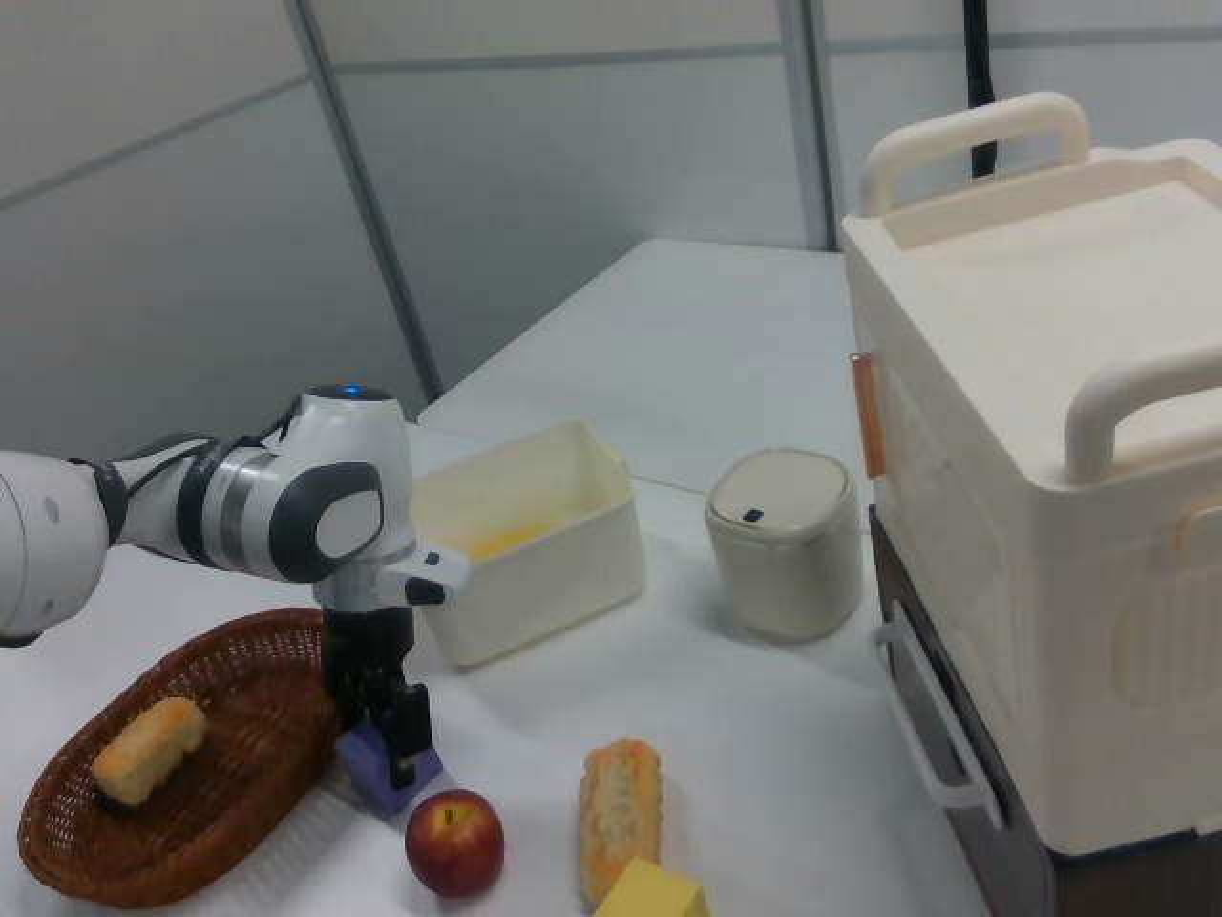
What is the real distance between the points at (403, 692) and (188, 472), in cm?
25.2
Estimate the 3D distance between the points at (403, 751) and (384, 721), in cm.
3.5
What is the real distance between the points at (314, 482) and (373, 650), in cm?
18.8
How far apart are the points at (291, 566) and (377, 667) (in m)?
0.166
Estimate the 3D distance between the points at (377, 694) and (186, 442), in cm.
26.5
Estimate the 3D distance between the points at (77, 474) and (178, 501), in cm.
18.8
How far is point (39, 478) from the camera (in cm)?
64.1
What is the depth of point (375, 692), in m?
0.986
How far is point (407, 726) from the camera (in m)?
0.962
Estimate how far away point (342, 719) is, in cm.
105.5
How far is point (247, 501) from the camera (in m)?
0.833
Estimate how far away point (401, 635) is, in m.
0.979
